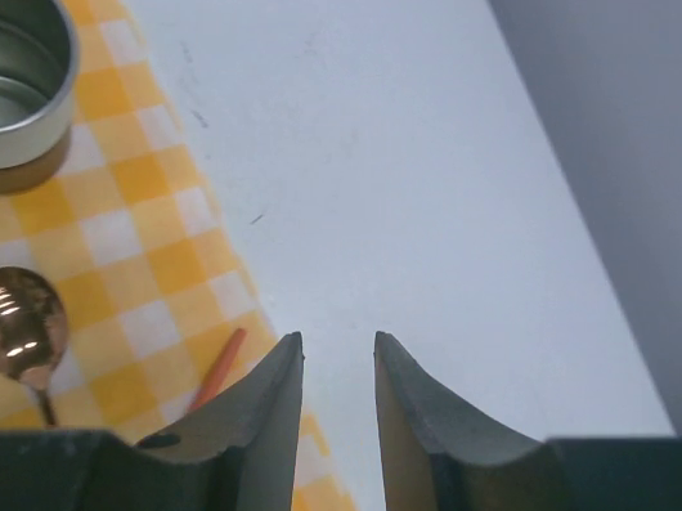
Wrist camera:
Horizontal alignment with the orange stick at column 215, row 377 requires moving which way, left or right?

left

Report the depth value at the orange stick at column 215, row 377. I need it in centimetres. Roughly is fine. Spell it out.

twenty-seven centimetres

